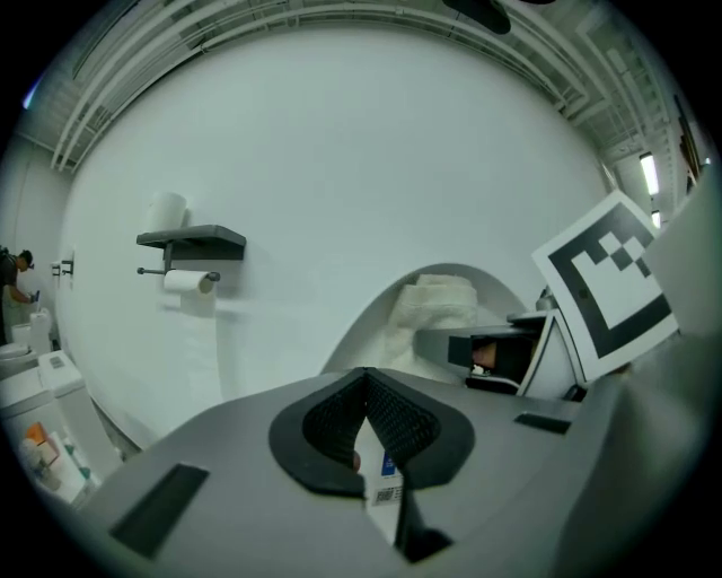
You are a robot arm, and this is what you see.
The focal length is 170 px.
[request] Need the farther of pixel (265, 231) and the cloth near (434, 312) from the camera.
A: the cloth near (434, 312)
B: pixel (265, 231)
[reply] B
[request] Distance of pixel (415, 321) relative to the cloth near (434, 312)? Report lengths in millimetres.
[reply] 21 millimetres
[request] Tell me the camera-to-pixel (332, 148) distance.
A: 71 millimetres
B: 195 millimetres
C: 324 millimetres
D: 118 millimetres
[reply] C
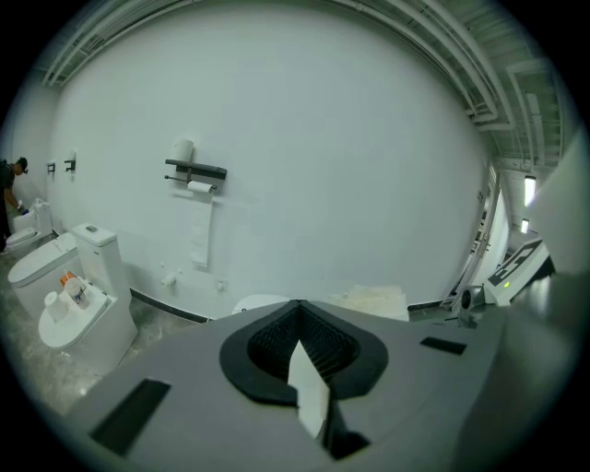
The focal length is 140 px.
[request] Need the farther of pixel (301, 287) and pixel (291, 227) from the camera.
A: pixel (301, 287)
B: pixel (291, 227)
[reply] A
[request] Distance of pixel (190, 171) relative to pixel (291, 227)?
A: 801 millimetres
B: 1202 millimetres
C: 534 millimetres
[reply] C
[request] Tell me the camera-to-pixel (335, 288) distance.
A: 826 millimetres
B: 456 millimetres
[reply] A
